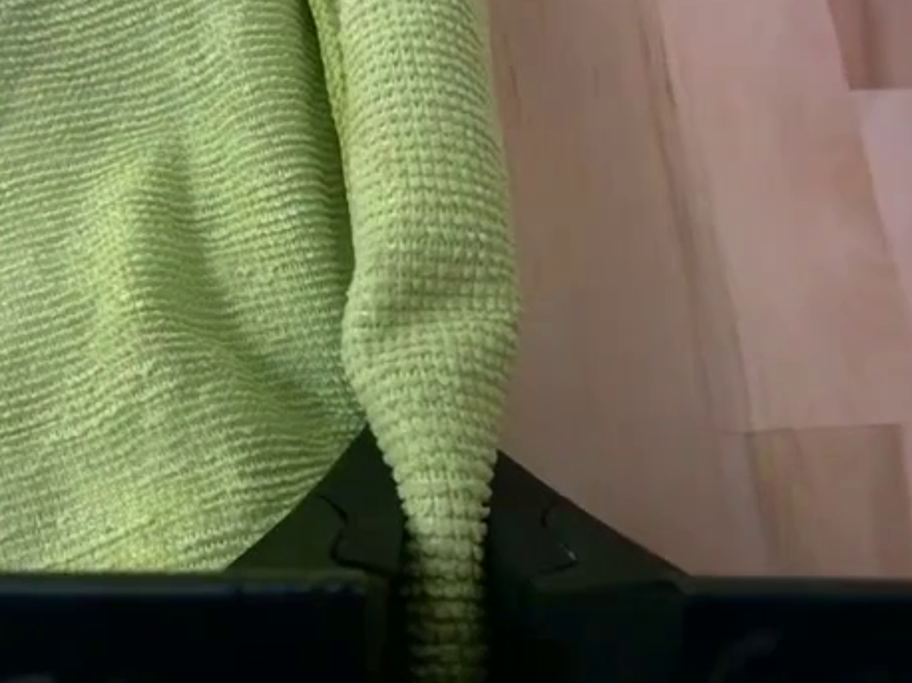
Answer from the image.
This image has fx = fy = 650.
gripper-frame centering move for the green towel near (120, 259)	5.1 centimeters left and 3.1 centimeters up
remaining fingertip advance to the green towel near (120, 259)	0.7 centimeters
